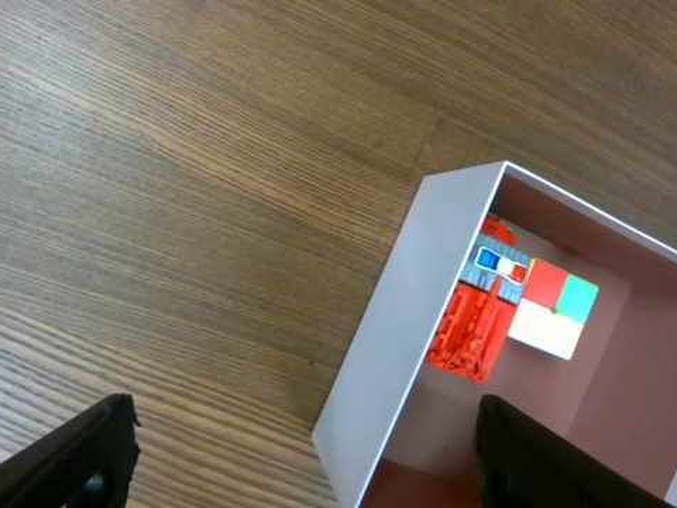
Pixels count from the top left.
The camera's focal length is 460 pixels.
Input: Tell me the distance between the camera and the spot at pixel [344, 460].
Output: 238 millimeters
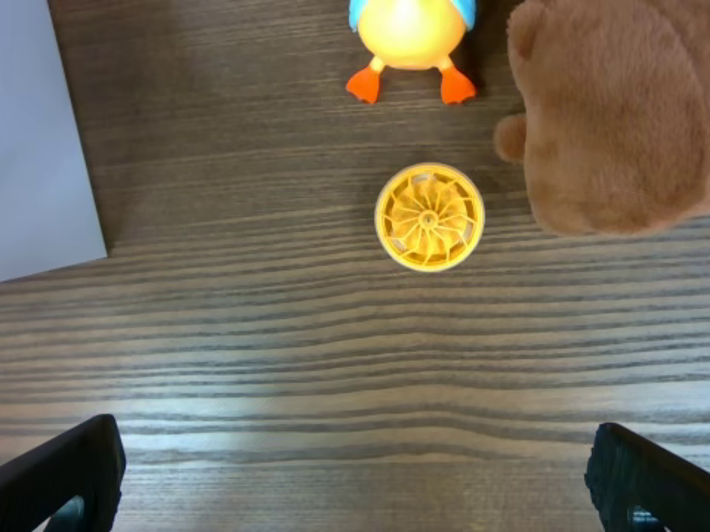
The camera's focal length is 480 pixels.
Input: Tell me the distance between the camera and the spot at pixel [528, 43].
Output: 187 millimeters
